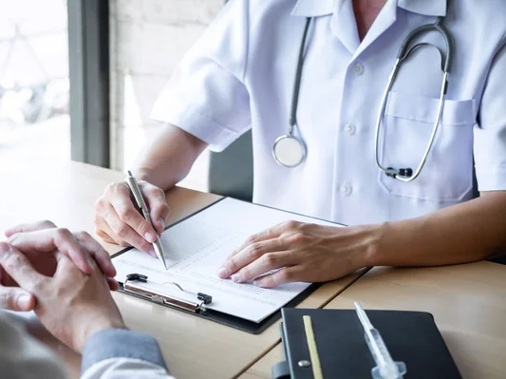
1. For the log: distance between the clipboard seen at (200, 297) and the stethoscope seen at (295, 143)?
0.48 meters
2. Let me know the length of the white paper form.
0.27 meters
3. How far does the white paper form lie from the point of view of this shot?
1.34 meters
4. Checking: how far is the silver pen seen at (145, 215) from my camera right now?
1.38 meters
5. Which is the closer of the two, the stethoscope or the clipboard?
the clipboard
